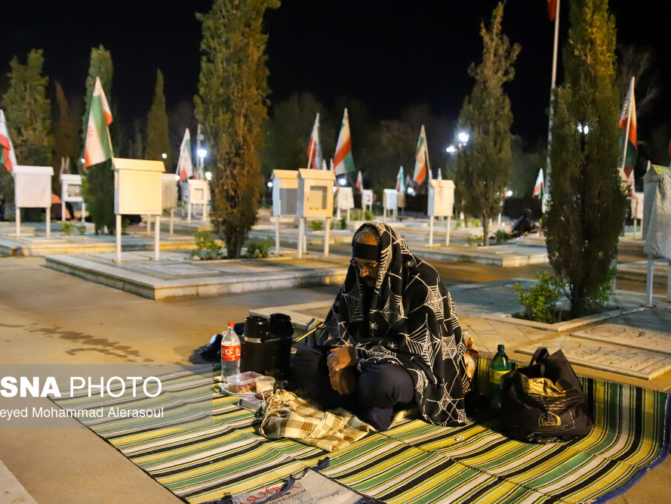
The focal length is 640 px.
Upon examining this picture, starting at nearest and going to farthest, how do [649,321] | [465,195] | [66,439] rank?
[66,439] → [649,321] → [465,195]

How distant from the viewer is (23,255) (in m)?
14.3

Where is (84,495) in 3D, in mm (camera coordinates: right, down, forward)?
(-1282, 1239, 3243)

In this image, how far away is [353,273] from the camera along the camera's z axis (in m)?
4.62

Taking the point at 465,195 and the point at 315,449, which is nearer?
the point at 315,449

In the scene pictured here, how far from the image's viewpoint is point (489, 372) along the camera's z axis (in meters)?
4.66

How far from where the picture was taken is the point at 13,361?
5.64 m

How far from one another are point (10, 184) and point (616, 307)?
21962mm

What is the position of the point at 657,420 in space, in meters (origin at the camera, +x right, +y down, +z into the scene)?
(2.04, 1.07, 4.08)

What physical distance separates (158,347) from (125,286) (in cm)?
381

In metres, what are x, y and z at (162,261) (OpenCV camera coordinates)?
(-3.31, 0.19, 12.21)

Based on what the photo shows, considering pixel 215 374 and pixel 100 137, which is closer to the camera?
pixel 215 374

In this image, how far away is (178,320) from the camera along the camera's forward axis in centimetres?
773

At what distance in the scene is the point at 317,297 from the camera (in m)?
9.74

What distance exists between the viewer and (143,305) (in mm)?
8653

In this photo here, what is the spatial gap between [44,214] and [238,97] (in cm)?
1569

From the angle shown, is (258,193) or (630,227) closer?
(258,193)

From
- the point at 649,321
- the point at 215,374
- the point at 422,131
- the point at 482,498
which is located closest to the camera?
the point at 482,498

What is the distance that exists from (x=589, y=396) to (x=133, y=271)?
26.7ft

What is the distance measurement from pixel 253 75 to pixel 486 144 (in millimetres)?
7018

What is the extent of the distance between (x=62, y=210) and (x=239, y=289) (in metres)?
19.5

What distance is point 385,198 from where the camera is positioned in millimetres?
31552

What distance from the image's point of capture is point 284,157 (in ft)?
177
